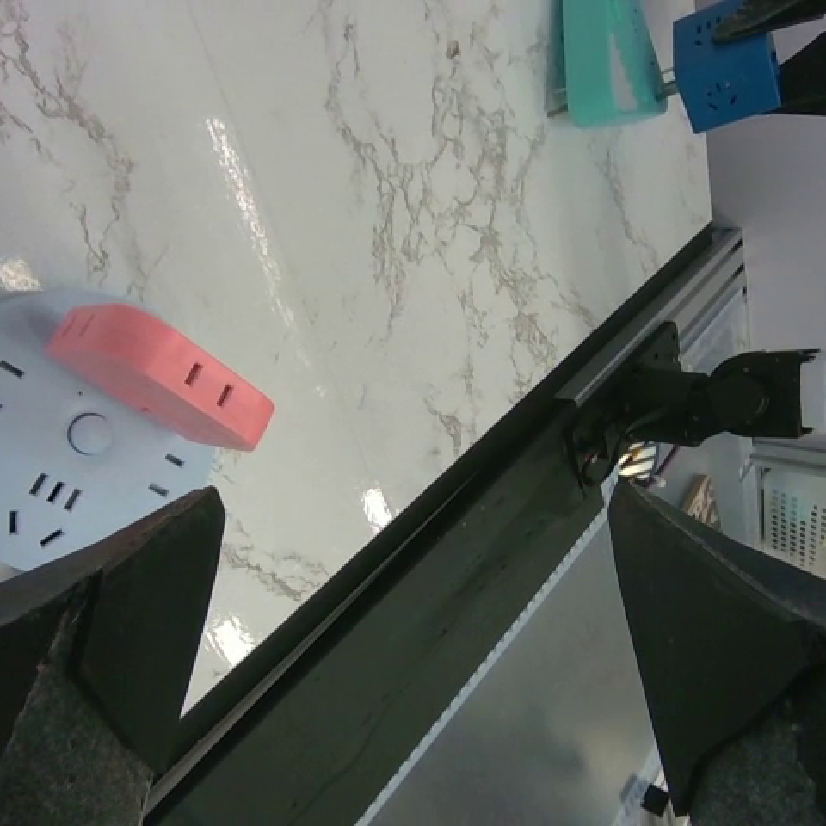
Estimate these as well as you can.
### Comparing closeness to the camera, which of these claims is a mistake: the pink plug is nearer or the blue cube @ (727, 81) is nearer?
the blue cube is nearer

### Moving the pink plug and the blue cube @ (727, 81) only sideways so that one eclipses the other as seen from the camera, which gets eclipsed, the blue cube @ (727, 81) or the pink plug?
the blue cube

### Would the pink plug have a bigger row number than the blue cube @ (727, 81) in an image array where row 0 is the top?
yes

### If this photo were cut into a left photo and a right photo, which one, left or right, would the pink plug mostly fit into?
left

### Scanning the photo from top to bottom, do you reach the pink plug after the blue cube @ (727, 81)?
yes

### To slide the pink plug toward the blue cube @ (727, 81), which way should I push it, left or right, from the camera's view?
right

